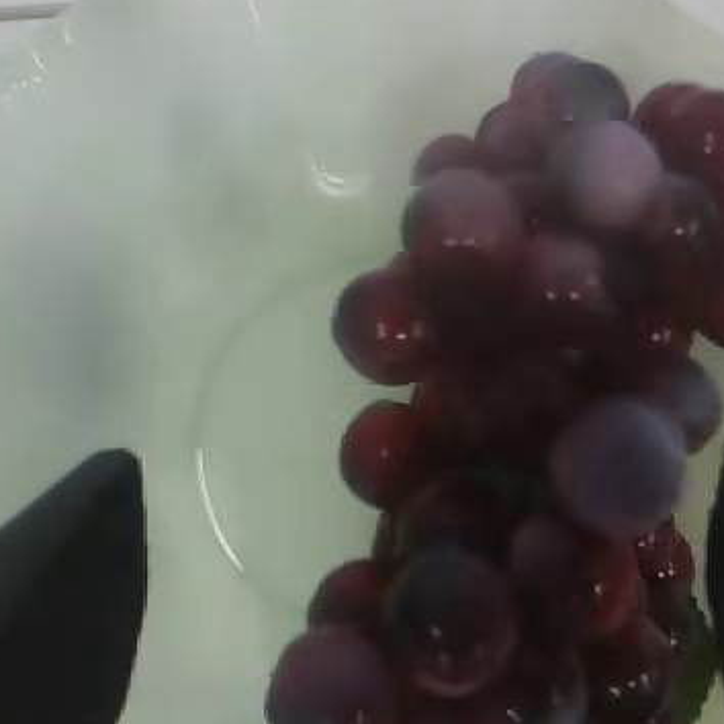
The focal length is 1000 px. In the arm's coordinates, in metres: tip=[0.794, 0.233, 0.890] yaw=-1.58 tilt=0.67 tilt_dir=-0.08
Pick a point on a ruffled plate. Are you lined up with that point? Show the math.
Ruffled plate: pixel (64, 246)
Spot straight below the gripper: (391, 537)
Gap right in the picture ~ -0.076 m
Gap up in the picture ~ 0.061 m
Picture right, in the arm's axes = (cos(yaw), sin(yaw)) = (cos(-1.58), sin(-1.58)) = (-0.009, -1.000)
Picture up, in the arm's axes = (-sin(yaw), cos(yaw)) = (1.000, -0.009)
Move = gap right * picture right + gap up * picture up = -0.076 * (-0.009, -1.000) + 0.061 * (1.000, -0.009) = (0.062, 0.075) m
Target = tip + move = (0.794, 0.233) + (0.062, 0.075) = (0.856, 0.308) m
Distance to move = sqrt(0.062**2 + 0.075**2) = 0.097 m
Lined up (within 0.02 m)? 0.097 >= 0.02, so no
